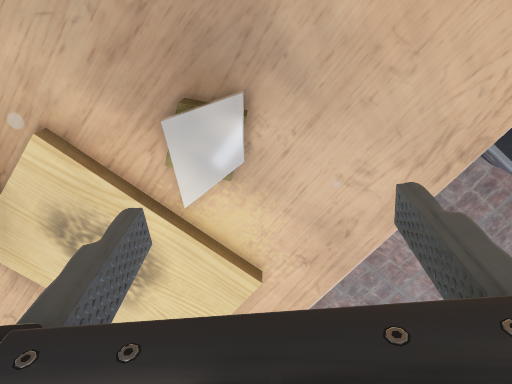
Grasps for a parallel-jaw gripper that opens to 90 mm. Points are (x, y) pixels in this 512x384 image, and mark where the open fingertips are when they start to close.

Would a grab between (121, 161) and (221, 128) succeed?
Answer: No

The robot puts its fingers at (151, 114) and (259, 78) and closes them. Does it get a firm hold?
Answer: Yes

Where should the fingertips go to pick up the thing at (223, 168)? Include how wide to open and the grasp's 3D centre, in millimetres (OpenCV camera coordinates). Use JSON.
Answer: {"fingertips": [[164, 153], [260, 137]], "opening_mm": 77, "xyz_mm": [-34, -36, 283]}

